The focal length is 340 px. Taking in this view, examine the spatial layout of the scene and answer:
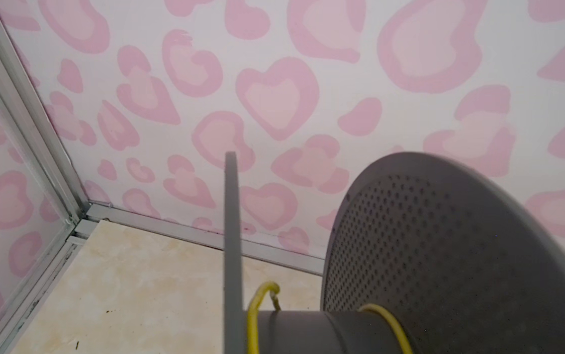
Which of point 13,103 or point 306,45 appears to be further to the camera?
point 13,103

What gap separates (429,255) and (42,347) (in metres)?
0.392

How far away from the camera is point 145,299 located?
0.361m

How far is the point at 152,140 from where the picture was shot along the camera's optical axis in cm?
37.8

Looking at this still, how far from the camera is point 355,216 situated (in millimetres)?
148

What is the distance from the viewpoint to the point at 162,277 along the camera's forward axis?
1.253 feet

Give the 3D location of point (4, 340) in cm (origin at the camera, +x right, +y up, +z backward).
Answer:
(-32.0, -17.4, -32.7)

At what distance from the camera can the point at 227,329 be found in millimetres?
68

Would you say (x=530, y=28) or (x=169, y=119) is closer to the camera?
(x=530, y=28)

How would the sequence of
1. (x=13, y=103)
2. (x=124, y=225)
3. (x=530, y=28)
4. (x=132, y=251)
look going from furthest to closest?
(x=124, y=225) → (x=132, y=251) → (x=13, y=103) → (x=530, y=28)

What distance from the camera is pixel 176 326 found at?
34.4cm

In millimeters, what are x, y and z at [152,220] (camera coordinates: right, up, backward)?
(-186, -58, -454)

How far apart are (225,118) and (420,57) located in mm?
170

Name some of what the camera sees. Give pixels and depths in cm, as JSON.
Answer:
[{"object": "flange", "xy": [492, 308], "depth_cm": 8.3}]

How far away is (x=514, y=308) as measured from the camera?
0.078 meters

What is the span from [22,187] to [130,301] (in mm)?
205

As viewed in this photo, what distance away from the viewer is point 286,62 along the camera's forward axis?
0.971ft

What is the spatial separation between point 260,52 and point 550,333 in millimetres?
266
